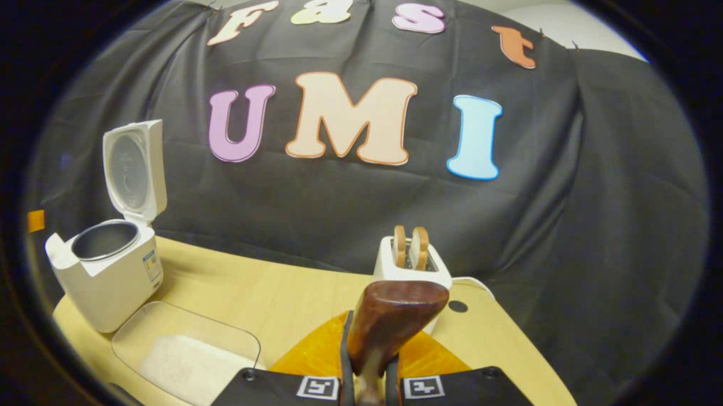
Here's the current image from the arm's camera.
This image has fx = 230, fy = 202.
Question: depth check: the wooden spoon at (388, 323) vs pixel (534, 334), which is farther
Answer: Pixel (534, 334)

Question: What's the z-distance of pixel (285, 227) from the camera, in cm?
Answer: Approximately 69.0 cm

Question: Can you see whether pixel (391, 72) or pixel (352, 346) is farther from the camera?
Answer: Pixel (391, 72)

